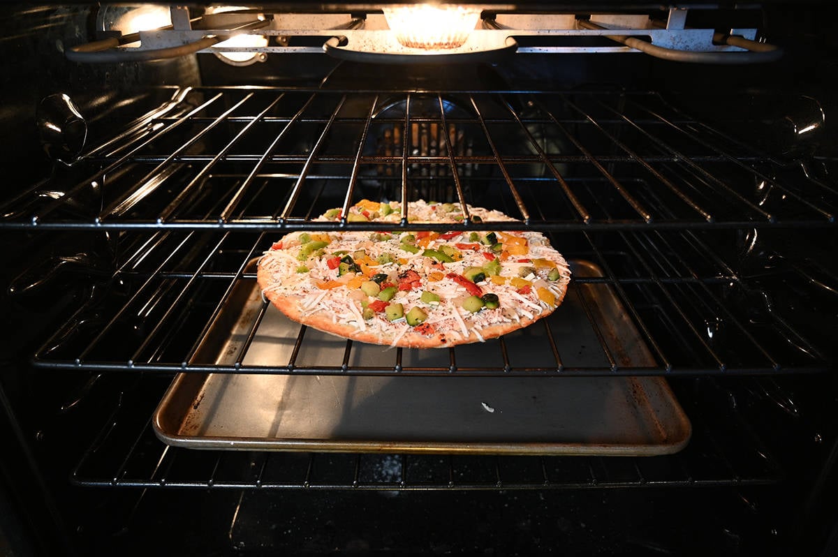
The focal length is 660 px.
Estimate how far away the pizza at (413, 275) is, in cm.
62.6
